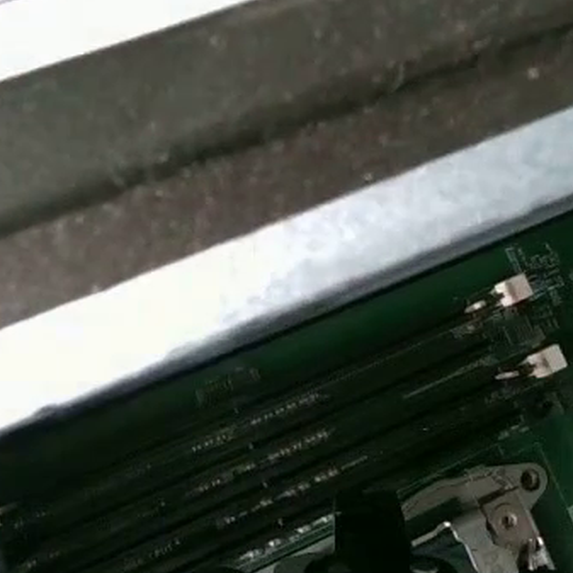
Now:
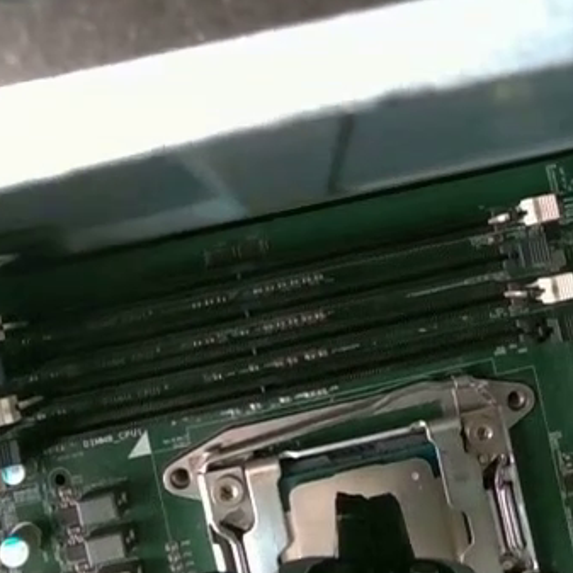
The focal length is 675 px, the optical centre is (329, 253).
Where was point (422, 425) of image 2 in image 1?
[447, 526]
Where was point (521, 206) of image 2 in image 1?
[496, 290]
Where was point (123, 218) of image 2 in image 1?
hidden
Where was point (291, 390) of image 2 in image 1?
[308, 517]
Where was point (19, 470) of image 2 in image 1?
out of view
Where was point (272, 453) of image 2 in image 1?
out of view
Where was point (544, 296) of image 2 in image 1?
[537, 371]
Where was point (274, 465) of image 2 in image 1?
out of view
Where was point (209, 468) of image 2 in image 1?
out of view
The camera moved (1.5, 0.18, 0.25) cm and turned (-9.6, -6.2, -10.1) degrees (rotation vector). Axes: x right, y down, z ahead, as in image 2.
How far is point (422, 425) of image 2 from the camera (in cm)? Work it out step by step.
Match in image 1: (447, 526)
Lens distortion: small
Corrected for the turn = (447, 526) rotated by (9.6, 6.2, 10.1) degrees = (476, 428)
Disparity in x = 476 - 422 = 54 px
Pixels from centre = 476 - 329 = 147 px
Depth = (focal length * move right - pixels from centre * move ahead) / disparity = (675 * 1.5 - 147 * 0.25) / 54 = (1012.5 - 36.75) / 54 = 975.75 / 54 = 18.1 cm
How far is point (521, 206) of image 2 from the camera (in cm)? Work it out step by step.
Match in image 1: (496, 290)
Lens distortion: small
Corrected for the turn = (496, 290) rotated by (9.6, 6.2, 10.1) degrees = (577, 213)
Disparity in x = 577 - 521 = 56 px
Pixels from centre = 577 - 329 = 248 px
Depth = (focal length * move right - pixels from centre * move ahead) / disparity = (675 * 1.5 - 248 * 0.25) / 56 = (1012.5 - 62) / 56 = 950.5 / 56 = 17.0 cm
